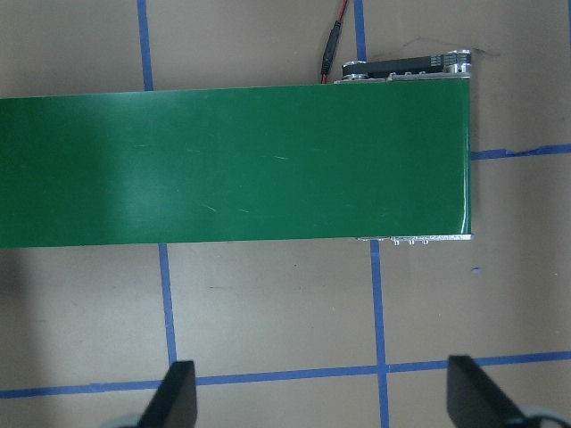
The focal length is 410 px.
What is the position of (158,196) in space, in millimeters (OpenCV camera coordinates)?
(-132, -15, 411)

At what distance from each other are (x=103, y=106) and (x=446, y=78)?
0.337 metres

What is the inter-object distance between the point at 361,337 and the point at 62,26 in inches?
19.46

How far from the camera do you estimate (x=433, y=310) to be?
47.8cm

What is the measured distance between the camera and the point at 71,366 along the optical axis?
489 millimetres

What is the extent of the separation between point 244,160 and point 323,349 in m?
0.241

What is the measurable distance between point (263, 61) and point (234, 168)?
13.9 centimetres

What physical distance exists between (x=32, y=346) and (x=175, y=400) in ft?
1.544

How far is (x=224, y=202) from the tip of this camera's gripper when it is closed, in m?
0.270

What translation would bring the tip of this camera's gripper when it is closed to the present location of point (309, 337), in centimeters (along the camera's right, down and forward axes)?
(1.0, 8.8, 32.2)

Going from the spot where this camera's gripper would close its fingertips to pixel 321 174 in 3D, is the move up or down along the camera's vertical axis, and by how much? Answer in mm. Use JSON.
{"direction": "up", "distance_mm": 97}

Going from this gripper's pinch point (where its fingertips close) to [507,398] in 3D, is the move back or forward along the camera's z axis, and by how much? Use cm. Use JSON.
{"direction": "back", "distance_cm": 4.5}

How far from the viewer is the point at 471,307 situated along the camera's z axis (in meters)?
0.477

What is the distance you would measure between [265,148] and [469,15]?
0.278 m

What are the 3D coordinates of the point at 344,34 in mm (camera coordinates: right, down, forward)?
(60, -197, 459)

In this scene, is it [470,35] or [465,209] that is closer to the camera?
[465,209]

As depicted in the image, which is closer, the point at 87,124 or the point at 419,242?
the point at 87,124

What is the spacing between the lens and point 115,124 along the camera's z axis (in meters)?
0.407

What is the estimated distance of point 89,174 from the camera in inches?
16.17

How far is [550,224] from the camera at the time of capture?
0.469 m

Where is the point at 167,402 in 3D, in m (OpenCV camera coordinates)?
(-0.035, 0.054, 0.116)

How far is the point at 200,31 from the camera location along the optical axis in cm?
46.1

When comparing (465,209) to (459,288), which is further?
(459,288)

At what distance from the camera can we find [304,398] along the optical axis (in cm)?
48.7

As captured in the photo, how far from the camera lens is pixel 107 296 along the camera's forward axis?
1.581ft
